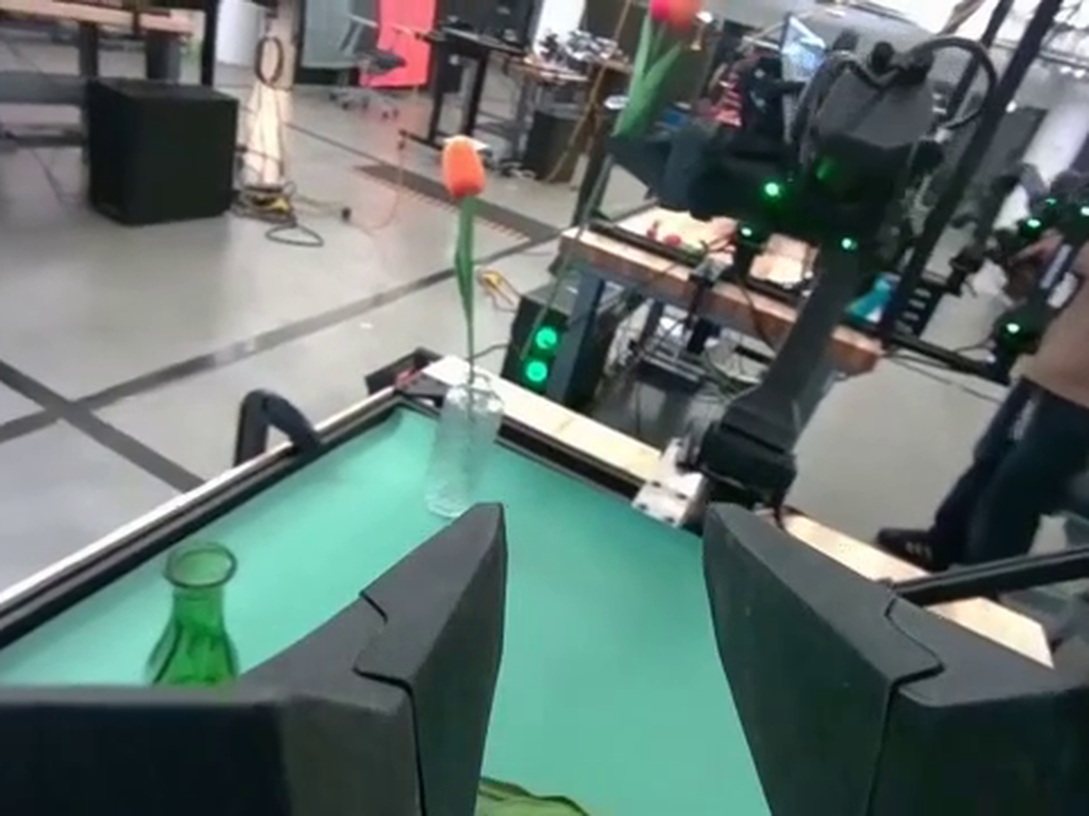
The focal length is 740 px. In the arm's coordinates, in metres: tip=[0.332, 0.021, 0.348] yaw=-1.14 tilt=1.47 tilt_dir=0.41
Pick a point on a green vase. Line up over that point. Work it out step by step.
Green vase: pixel (191, 660)
Spot straight below the gripper: below the picture
Gap right in the picture ≈ -0.142 m
Gap up in the picture ≈ 0.216 m
Picture right, in the arm's axes = (cos(yaw), sin(yaw)) = (cos(-1.14), sin(-1.14)) = (0.418, -0.909)
Picture up, in the arm's axes = (-sin(yaw), cos(yaw)) = (0.909, 0.418)
Move = gap right × picture right + gap up × picture up = -0.142 × (0.418, -0.909) + 0.216 × (0.909, 0.418) = (0.137, 0.219) m
New position = tip + move = (0.332, 0.021) + (0.137, 0.219) = (0.469, 0.240) m
Length of the move = √(0.137² + 0.219²) = 0.258 m
Lined up before moving (within 0.02 m)? 0.258 ≥ 0.02, so no
